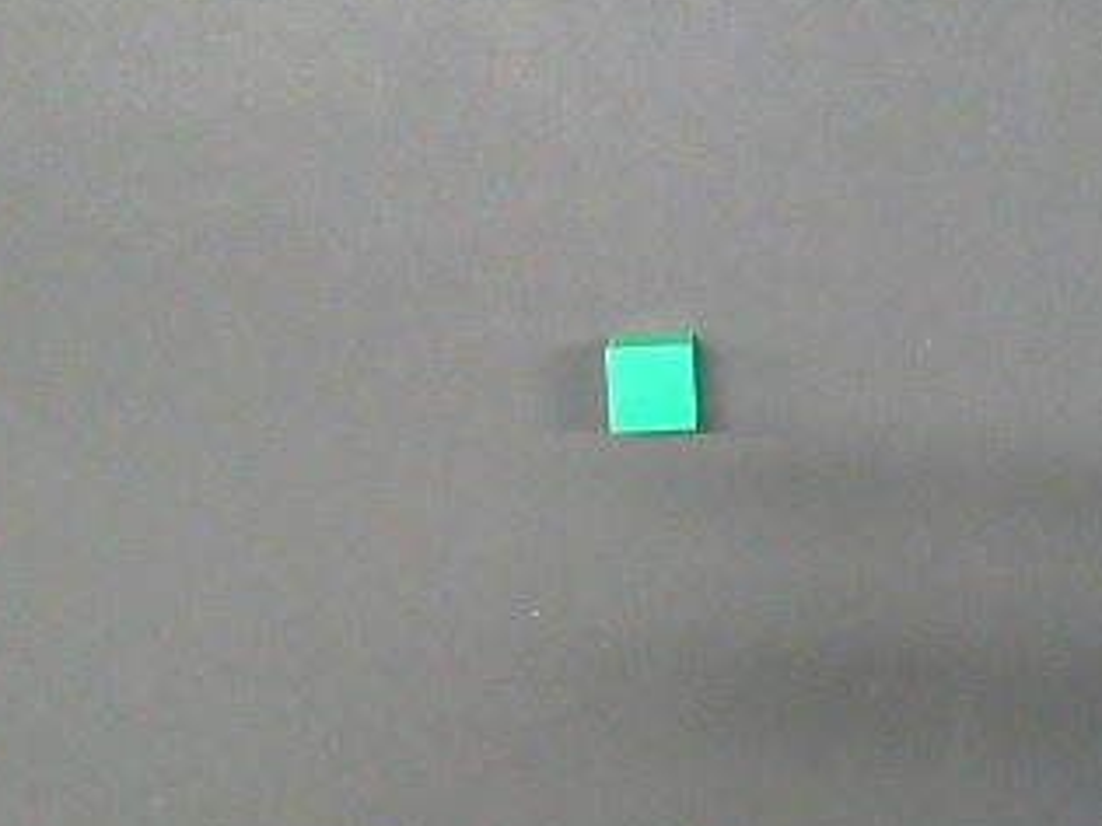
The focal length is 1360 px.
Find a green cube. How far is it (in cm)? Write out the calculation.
Location: (652, 369)
Edge pixels: (652, 337), (652, 432)
Span in pixels = 432 − 337 = 95 px
True span ≈ 3.9 cm
Distance from the camera = focal length × true span / span in pixels = 1360 × 3.9 / 95 = 55.8 cm
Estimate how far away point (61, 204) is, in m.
0.566
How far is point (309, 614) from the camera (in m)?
0.622
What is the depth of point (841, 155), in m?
0.558
